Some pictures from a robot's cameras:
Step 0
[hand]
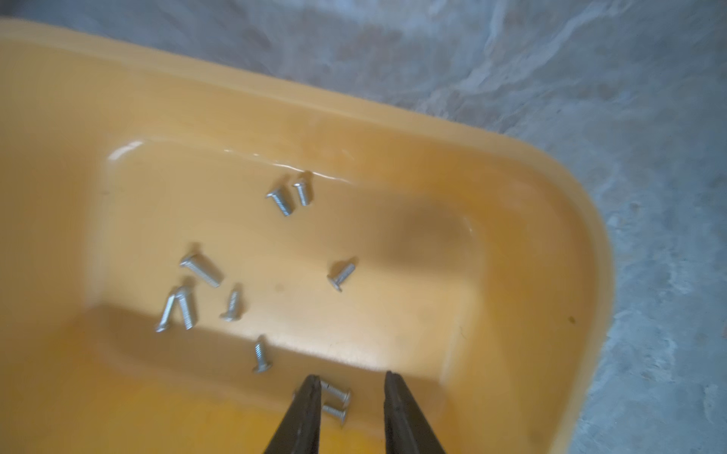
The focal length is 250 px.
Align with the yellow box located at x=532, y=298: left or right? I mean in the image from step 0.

Right

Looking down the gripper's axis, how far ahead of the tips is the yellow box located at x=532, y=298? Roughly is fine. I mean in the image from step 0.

About 2 centimeters

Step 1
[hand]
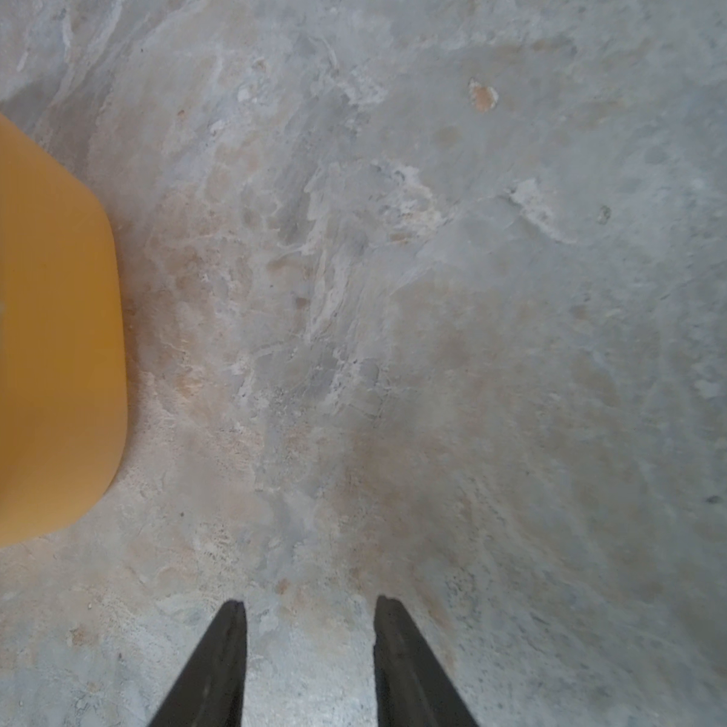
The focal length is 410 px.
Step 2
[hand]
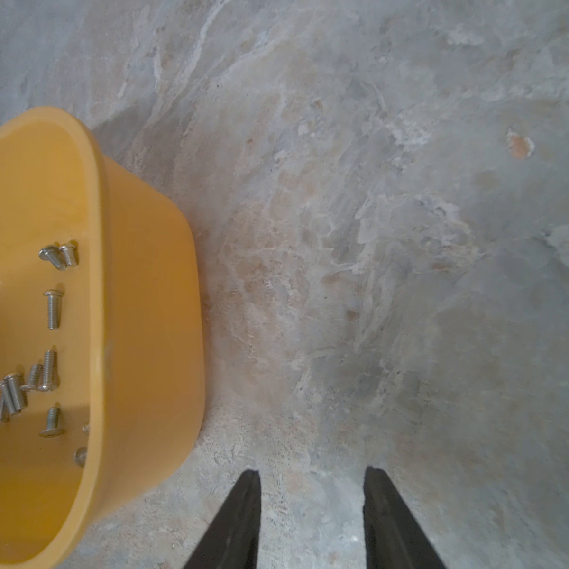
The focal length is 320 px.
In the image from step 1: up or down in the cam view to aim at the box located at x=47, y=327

Up

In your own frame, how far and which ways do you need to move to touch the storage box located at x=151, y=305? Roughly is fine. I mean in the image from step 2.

Left by 6 centimeters / up by 3 centimeters / forward by 5 centimeters

